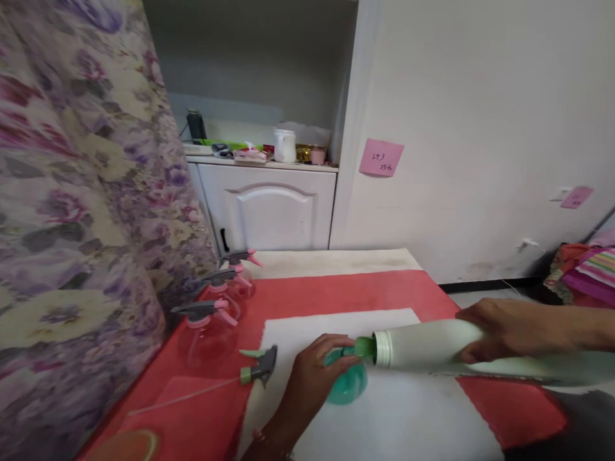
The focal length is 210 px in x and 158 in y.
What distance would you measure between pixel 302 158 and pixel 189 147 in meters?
0.354

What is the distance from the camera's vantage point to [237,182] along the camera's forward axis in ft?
2.370

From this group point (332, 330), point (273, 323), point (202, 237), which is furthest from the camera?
point (202, 237)

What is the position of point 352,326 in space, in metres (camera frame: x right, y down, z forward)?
(0.104, 0.287, 0.460)

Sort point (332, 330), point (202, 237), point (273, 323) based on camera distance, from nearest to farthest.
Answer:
point (332, 330) < point (273, 323) < point (202, 237)

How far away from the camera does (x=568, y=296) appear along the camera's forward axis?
932mm

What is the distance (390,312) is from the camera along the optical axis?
20.21 inches

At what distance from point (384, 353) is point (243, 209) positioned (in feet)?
2.223

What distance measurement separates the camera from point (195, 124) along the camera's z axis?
83.3cm

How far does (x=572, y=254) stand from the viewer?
87.3cm

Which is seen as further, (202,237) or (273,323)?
(202,237)

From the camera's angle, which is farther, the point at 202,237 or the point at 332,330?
the point at 202,237

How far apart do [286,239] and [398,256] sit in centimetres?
47.5

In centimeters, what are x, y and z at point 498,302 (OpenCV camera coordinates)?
(21.8, 10.9, 20.1)

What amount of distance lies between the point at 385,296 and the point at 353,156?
0.597m

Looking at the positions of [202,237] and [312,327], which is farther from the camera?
[202,237]

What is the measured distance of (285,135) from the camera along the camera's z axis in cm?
68.8

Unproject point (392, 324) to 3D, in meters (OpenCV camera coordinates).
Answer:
(0.202, 0.296, 0.468)

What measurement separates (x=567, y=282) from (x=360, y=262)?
123.0 centimetres

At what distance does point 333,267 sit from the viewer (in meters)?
0.735

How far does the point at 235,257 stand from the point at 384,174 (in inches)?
23.12

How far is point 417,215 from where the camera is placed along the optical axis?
82.7 cm

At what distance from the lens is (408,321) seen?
1.596 feet
